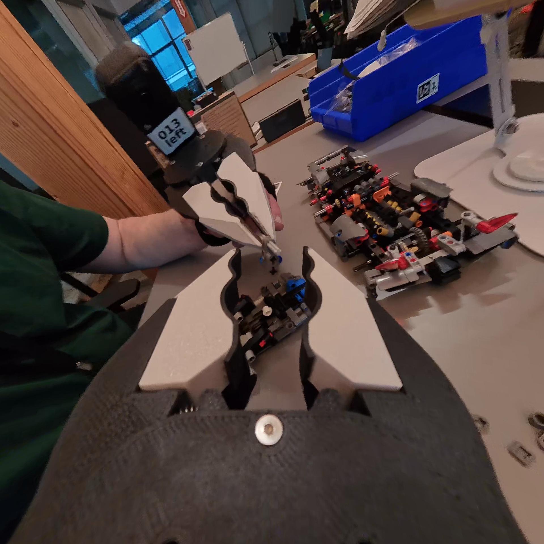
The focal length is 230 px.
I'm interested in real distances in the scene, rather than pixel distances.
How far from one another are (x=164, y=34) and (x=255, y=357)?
22.832 ft

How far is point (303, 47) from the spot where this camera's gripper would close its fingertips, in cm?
585.0

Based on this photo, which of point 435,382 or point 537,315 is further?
point 537,315

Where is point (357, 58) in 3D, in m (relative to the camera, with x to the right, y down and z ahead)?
(0.195, -0.490, 0.523)

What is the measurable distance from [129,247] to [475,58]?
705mm

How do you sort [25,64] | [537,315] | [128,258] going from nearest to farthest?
[537,315]
[128,258]
[25,64]

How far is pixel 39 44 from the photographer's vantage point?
2.974 metres

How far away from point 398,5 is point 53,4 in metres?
4.782

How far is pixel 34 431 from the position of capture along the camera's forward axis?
23.2 cm

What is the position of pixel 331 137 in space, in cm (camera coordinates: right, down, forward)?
(13.9, -31.3, 53.1)

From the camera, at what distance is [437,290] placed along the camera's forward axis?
0.677 ft

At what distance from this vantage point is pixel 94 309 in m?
0.379

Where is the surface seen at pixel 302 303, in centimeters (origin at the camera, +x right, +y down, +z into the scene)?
(3.3, 3.4, 24.5)

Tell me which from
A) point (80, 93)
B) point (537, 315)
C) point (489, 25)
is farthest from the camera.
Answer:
point (80, 93)

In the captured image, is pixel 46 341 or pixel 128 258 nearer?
pixel 46 341

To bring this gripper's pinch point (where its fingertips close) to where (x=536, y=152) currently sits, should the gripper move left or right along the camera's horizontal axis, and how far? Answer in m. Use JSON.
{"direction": "right", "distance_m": 0.285}

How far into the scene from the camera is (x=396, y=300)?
0.706 feet

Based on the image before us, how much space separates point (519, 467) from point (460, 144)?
0.369 meters

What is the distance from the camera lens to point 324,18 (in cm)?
415.2

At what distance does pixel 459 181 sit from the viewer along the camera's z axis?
0.276 meters

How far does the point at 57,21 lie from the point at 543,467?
5.113 meters

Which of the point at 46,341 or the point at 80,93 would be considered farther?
the point at 80,93

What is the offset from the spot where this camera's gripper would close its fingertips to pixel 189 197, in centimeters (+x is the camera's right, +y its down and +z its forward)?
(-7.6, -5.3, 5.4)

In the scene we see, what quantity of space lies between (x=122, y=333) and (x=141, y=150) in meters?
1.078

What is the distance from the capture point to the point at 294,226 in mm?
362

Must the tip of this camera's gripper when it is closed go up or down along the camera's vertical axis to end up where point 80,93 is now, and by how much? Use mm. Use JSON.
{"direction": "up", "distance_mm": 2537}

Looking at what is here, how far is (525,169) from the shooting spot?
23.9cm
